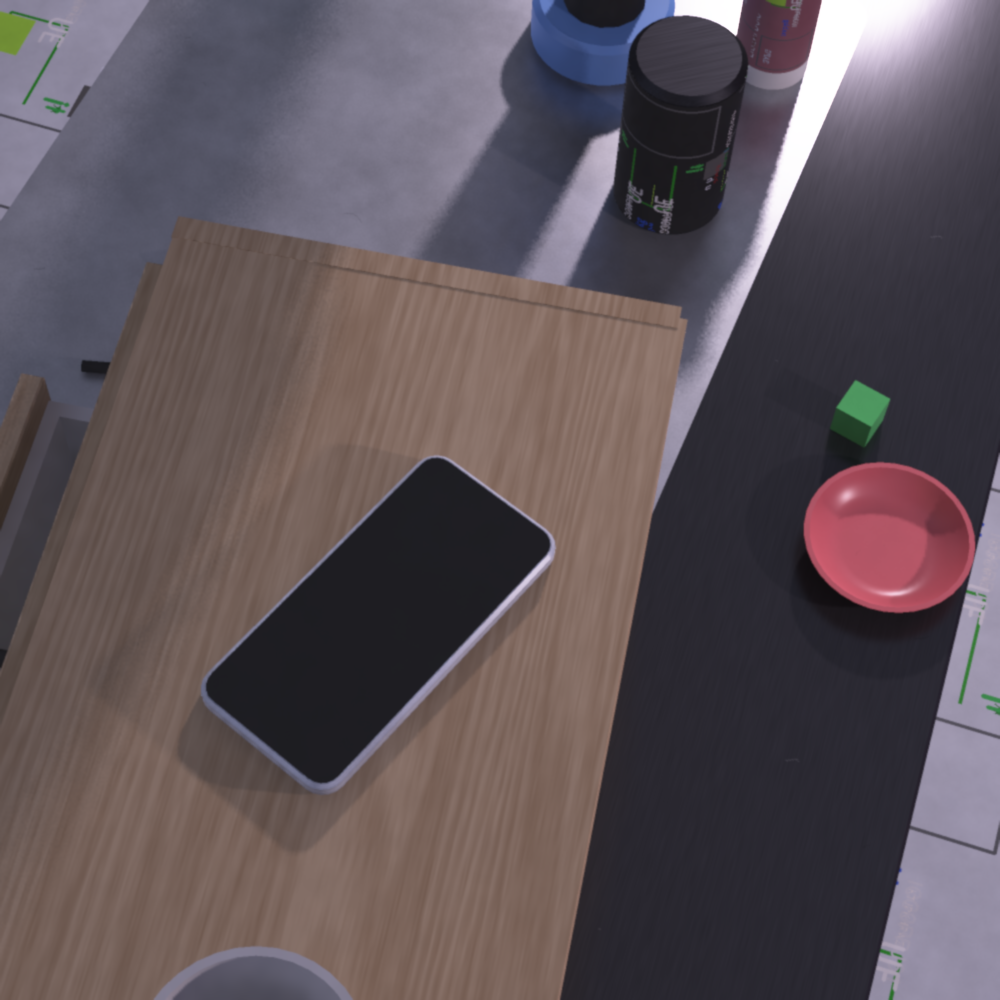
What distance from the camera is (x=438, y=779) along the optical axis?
0.791 meters

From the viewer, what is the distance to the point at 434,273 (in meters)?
0.909

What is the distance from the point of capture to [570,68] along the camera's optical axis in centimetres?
127.3

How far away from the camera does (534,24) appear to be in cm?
127.8

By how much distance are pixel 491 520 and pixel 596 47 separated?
50.6cm

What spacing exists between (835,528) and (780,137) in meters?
0.276

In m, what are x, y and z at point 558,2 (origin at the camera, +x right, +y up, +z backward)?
(0.036, 0.305, -1.270)

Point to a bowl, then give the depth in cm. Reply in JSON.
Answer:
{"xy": [889, 537], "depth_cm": 112.5}

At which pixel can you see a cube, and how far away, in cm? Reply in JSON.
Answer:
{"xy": [859, 413], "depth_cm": 114.3}

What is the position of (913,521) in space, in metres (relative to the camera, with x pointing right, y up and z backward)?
(0.225, -0.012, -1.131)

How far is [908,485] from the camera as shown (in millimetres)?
1133

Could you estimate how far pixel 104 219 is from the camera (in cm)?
122.2

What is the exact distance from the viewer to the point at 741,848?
103.9cm

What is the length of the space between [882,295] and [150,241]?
0.429 m

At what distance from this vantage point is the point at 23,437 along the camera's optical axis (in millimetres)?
1017

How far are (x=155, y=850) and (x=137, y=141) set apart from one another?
597 mm

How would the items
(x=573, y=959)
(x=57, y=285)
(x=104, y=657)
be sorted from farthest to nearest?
(x=57, y=285) → (x=573, y=959) → (x=104, y=657)

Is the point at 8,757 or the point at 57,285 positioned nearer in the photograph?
the point at 8,757
